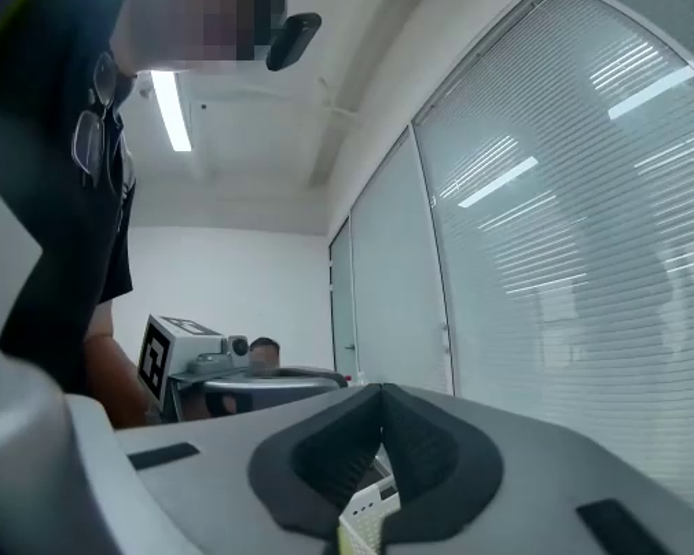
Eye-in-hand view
Quick check: how far is the spot at pixel (216, 235) from the spot at pixel (411, 326), in millimeters? Answer in a sentence.
A straight line from the spot at pixel (216, 235) to the spot at pixel (411, 326) would be 2735 millimetres long.
Depth to the spot at pixel (506, 129), please. Measure in millimeters. Answer in a sentence.
From the lens, the spot at pixel (506, 129) is about 503 millimetres away.
The spot at pixel (494, 318) or the spot at pixel (216, 235), which one's closer? Answer in a sentence.
In the depth comparison of the spot at pixel (216, 235) and the spot at pixel (494, 318), the closer one is the spot at pixel (494, 318).
distance camera the spot at pixel (554, 234)
Measure in millimeters. Answer in a sentence.
The camera depth at the spot at pixel (554, 234) is 393 millimetres.
Of the spot at pixel (411, 326) and the spot at pixel (342, 312), is the latter farther from the camera? (Y/N)
Y
Does the spot at pixel (301, 329) lie beyond 2000 millimetres of the camera? (Y/N)
Y
